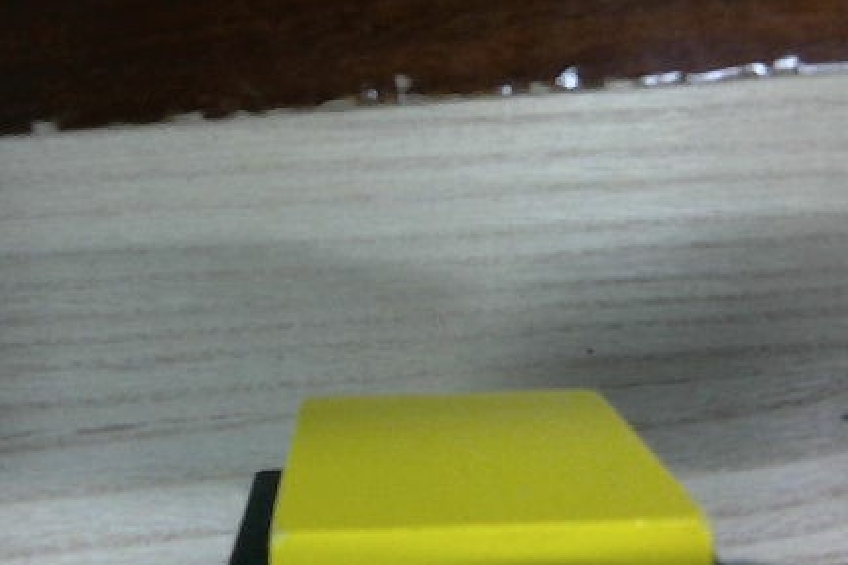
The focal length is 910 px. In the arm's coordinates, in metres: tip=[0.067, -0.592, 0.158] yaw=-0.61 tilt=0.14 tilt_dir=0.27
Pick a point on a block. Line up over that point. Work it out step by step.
Block: pixel (484, 520)
Going straight down, the gripper lands at: (419, 442)
Gap right in the image ≈ -0.004 m
Gap up in the image ≈ 0.019 m (measured in the arm's xy plane; from this camera angle, the point appears below the landing spot)
Image right, in the arm's axes = (cos(yaw), sin(yaw)) = (cos(-0.61), sin(-0.61)) = (0.820, -0.573)
Image up, in the arm's axes = (-sin(yaw), cos(yaw)) = (0.573, 0.820)
Move = gap right × image right + gap up × image up = -0.004 × (0.820, -0.573) + 0.019 × (0.573, 0.820) = (0.008, 0.018) m
Target = tip + move = (0.067, -0.592) + (0.008, 0.018) = (0.075, -0.574) m
Length of the move = √(0.008² + 0.018²) = 0.01970 m
Lined up to begin with (within 0.02 m)? 0.01970 < 0.02, so yes
